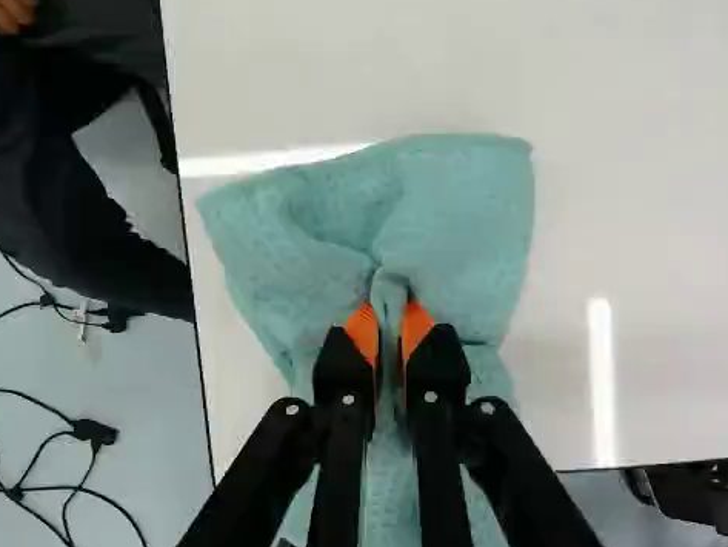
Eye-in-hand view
Question: Which is nearer in depth, the spot at column 450, row 2 or the spot at column 16, row 182?
Answer: the spot at column 450, row 2

Question: So how far away from us is the spot at column 413, row 396 in this picture?
Answer: approximately 0.133m

Question: Can you tell me which is farther away, the green towel seen at column 459, row 204 or the spot at column 299, row 427?
Answer: the green towel seen at column 459, row 204

Question: Which one's nearer, the spot at column 180, row 479 or the white table seen at column 682, row 176?
Answer: the white table seen at column 682, row 176

Question: distance camera the spot at column 442, row 150
Answer: approximately 0.170m

Question: How far into the scene is the spot at column 216, row 128, counting from the camera?
Answer: approximately 0.202m

Question: The green towel seen at column 459, row 204 is how far from the white table seen at column 682, row 176?
Answer: approximately 0.123m

